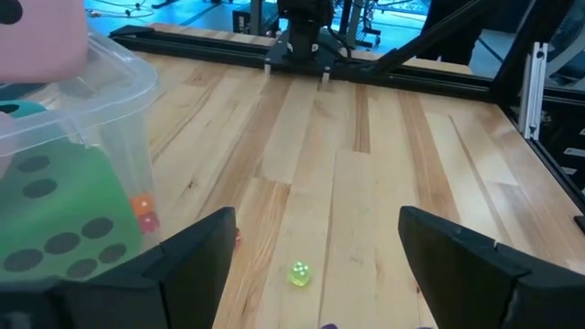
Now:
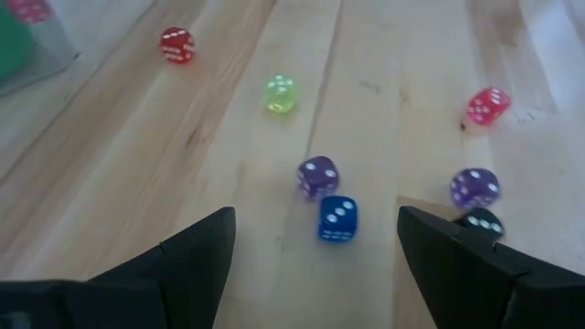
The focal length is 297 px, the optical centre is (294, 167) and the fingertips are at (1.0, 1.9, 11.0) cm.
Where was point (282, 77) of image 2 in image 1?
[301, 263]
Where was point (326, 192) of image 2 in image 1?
out of view
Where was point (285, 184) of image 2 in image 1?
out of view
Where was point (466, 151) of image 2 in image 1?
[421, 311]
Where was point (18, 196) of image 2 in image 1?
out of view
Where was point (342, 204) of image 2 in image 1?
out of view
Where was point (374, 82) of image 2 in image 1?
[358, 257]
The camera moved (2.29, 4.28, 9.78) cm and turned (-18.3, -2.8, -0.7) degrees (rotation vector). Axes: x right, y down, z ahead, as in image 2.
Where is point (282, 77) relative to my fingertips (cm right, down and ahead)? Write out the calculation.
In image 1: (301, 263)
Lens distortion: small
Corrected for the turn = (301, 263) rotated by (18.3, 2.8, 0.7) degrees = (314, 165)
Disparity in y = 165 - 77 = 88 px
Pixels from centre = 165 - 167 = -2 px
Depth = (focal length * move down - pixels from centre * move ahead) / disparity = (297 * 4.28 - (-2) * 9.78) / 88 = (1271.16 - (-19.56)) / 88 = 1290.72 / 88 = 14.7 cm
Right of the camera = (x - centre x) * depth / focal length = (282 - 294) * 14.7 / 297 = -0.6 cm
Down from the camera = (y - centre y) * depth / focal length = (77 - 167) * 14.7 / 297 = -4.5 cm
From the fingertips = (right, down, depth) - fingertips = (-0.6, -4.5, 14.7) - (1.0, 1.9, 11.0) = (-1.6, -6.4, 3.7) cm
Would the fingertips close on that exact spot? no
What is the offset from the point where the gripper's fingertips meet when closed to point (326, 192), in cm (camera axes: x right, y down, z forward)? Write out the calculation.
In image 1: out of view, so can't triangulate
Depth by eye: about 11.8 cm
Right of the camera = (x - centre x) * depth / focal length = (326 - 294) * 11.8 / 297 = 1.3 cm
Down from the camera = (y - centre y) * depth / focal length = (192 - 167) * 11.8 / 297 = 1.0 cm
From the fingertips = (right, down, depth) - fingertips = (1.3, 1.0, 11.8) - (1.0, 1.9, 11.0) = (0.3, -0.9, 0.8) cm
Would the fingertips close on that exact spot? maybe
